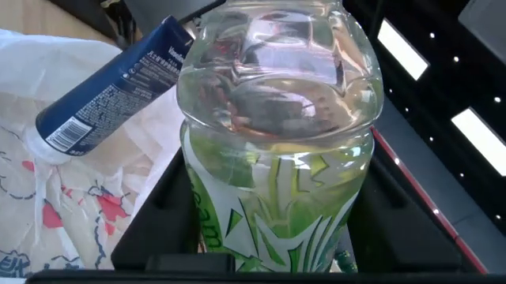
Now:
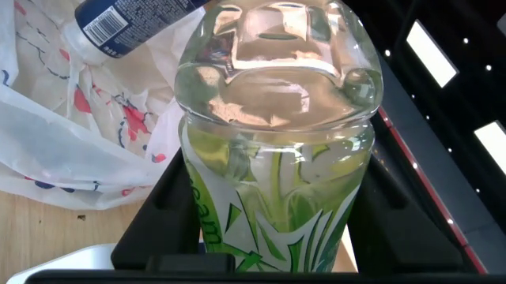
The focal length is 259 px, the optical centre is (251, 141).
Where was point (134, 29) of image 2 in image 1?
[99, 130]
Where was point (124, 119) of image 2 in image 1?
[99, 213]
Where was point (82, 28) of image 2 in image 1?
[45, 139]
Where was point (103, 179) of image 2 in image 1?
out of view
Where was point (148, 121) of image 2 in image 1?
[125, 204]
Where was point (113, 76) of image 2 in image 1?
[84, 168]
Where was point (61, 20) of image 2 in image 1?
[22, 125]
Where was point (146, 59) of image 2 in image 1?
[117, 138]
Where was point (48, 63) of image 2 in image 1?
[11, 188]
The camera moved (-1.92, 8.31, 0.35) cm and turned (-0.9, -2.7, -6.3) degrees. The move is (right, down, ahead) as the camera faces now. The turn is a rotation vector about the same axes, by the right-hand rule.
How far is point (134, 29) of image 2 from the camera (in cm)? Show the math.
Same point in image 1: (99, 130)
Lens distortion: small
Corrected for the turn = (99, 130) rotated by (0.9, 2.7, 6.3) degrees = (117, 111)
Shift in y = 111 - 29 = 82 px
Pixels from centre = 111 - 141 = -30 px
Depth = (focal length * move down - pixels from centre * move ahead) / shift = (259 * 8.31 - (-30) * 0.35) / 82 = (2152.29 - (-10.5)) / 82 = 2162.79 / 82 = 26.4 cm
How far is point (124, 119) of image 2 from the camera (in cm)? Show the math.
Same point in image 1: (99, 213)
Lens distortion: small
Corrected for the turn = (99, 213) rotated by (0.9, 2.7, 6.3) degrees = (109, 191)
Shift in y = 191 - 119 = 72 px
Pixels from centre = 191 - 141 = 50 px
Depth = (focal length * move down - pixels from centre * move ahead) / shift = (259 * 8.31 - 50 * 0.35) / 72 = (2152.29 - 17.5) / 72 = 2134.79 / 72 = 29.6 cm
